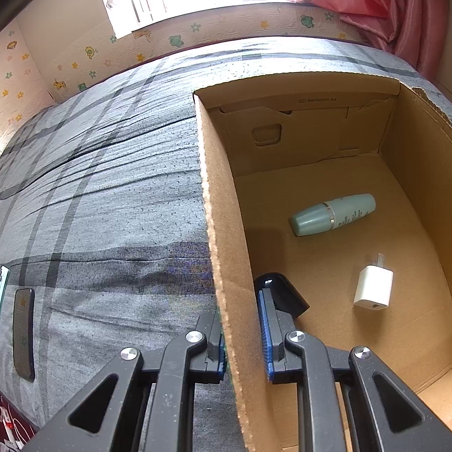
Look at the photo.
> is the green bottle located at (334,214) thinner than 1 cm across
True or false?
False
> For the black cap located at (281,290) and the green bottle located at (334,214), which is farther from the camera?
The green bottle
